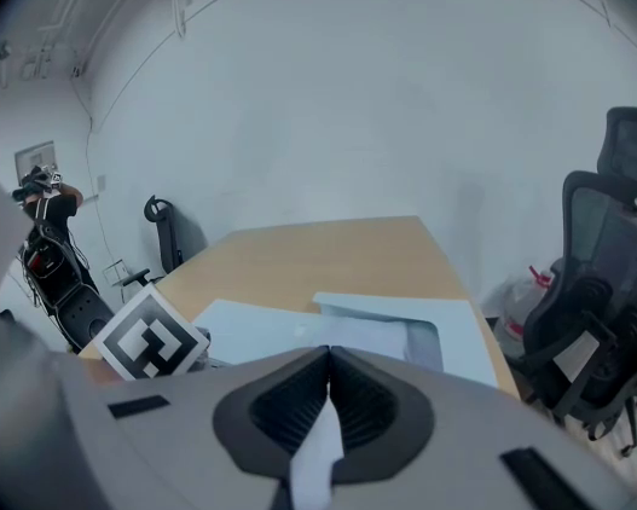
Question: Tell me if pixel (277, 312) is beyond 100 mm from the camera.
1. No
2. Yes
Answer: 2. Yes

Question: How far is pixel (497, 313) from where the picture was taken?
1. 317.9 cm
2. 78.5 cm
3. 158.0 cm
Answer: 2. 78.5 cm

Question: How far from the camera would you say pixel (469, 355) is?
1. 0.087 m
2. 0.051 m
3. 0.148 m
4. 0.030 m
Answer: 3. 0.148 m

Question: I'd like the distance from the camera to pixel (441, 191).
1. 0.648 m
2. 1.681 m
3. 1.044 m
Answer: 1. 0.648 m

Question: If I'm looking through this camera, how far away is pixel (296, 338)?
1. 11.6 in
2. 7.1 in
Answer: 1. 11.6 in

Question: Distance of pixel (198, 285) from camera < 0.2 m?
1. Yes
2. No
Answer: 2. No

